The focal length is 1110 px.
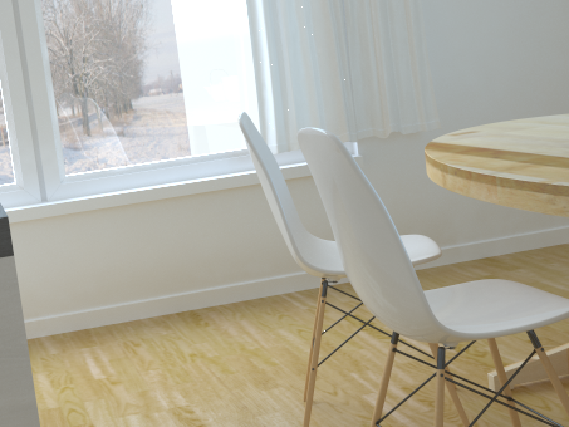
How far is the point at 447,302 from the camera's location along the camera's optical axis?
8.36ft

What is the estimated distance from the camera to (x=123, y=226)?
4588 millimetres

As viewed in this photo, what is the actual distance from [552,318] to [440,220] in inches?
109

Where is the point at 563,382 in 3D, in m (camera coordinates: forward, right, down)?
(3.33, 0.80, 0.49)

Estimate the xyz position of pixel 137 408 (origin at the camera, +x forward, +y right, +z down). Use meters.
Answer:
(3.47, -0.46, 0.61)

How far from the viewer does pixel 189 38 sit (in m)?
4.67

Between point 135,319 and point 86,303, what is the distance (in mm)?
220

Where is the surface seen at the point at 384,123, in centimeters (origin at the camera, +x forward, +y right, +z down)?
(477, 42, -38)

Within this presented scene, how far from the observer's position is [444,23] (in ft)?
16.1

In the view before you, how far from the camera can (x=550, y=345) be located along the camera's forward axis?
3.69m

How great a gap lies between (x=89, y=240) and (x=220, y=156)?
0.67 meters

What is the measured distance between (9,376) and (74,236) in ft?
11.4

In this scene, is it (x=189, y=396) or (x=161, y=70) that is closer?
(x=189, y=396)

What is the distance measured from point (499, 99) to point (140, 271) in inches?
69.5

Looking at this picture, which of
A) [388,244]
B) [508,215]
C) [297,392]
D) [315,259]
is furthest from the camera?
[508,215]

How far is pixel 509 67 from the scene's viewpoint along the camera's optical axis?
16.5ft

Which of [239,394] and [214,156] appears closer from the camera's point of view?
[239,394]

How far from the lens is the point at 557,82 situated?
16.8 feet

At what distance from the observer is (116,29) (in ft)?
15.0

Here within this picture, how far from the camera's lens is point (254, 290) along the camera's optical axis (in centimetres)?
478

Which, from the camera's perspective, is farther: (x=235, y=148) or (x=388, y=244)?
(x=235, y=148)

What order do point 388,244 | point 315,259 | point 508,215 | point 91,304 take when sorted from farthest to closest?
point 508,215 > point 91,304 > point 315,259 > point 388,244

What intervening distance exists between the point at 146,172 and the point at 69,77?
0.51m
